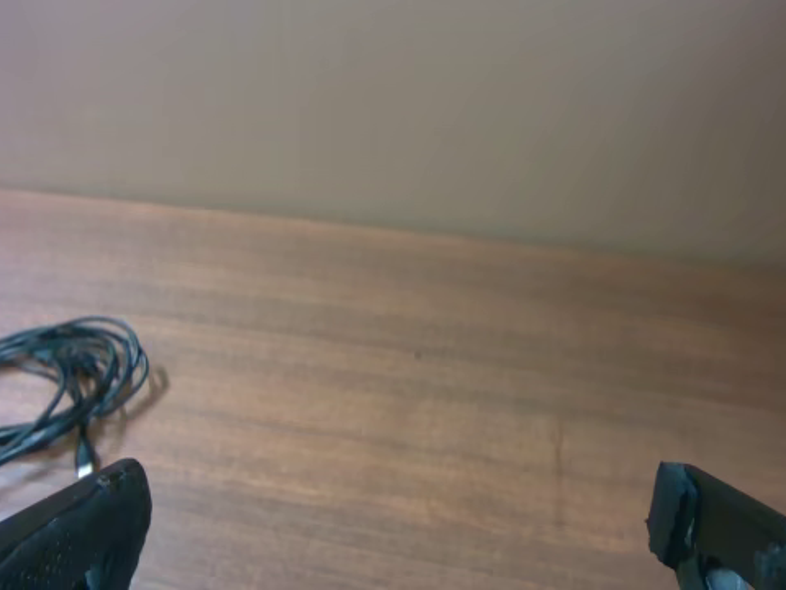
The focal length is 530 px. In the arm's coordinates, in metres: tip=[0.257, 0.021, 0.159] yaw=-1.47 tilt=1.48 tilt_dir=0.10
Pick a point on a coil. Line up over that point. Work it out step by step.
Coil: pixel (4, 402)
Going straight down, the gripper lands: below the picture
Error right in the picture: about -0.257 m
Error up in the picture: about 0.197 m
Picture right, in the arm's axes = (cos(yaw), sin(yaw)) = (cos(-1.47), sin(-1.47)) = (0.101, -0.995)
Picture up, in the arm's axes = (-sin(yaw), cos(yaw)) = (0.995, 0.101)
Move = error right * picture right + error up * picture up = -0.257 * (0.101, -0.995) + 0.197 * (0.995, 0.101) = (0.170, 0.276) m
Goal = tip + move = (0.257, 0.021) + (0.170, 0.276) = (0.427, 0.297) m
Distance to move = sqrt(0.170^2 + 0.276^2) = 0.324 m
Lined up before moving (within 0.02 m)? 0.324 >= 0.02, so no
